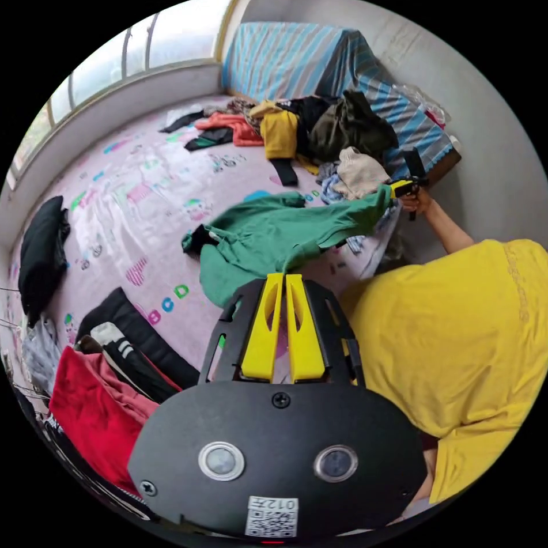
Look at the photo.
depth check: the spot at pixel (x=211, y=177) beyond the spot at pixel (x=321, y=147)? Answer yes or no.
no
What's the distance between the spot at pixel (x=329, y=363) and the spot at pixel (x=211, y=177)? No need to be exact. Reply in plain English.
31 inches
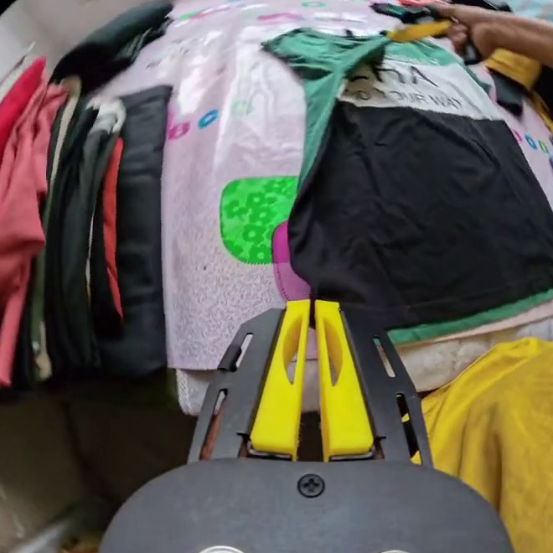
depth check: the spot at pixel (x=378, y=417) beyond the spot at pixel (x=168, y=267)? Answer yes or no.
no
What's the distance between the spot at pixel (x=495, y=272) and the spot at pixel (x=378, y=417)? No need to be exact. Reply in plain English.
13 inches
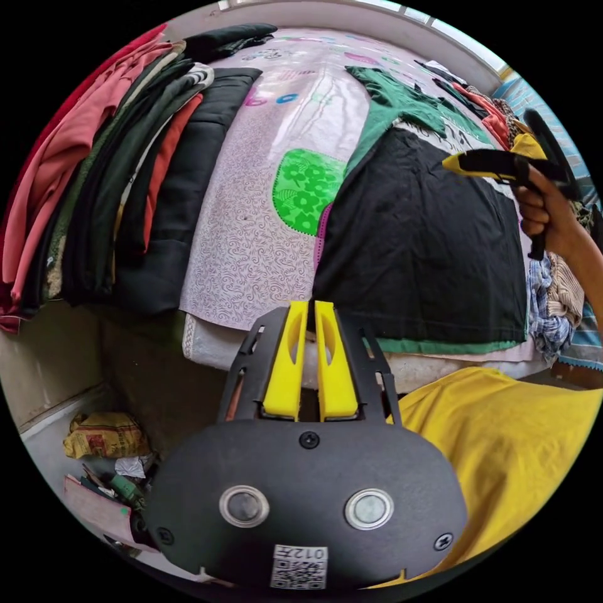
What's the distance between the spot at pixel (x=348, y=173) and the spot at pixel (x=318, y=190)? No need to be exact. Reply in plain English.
2 inches
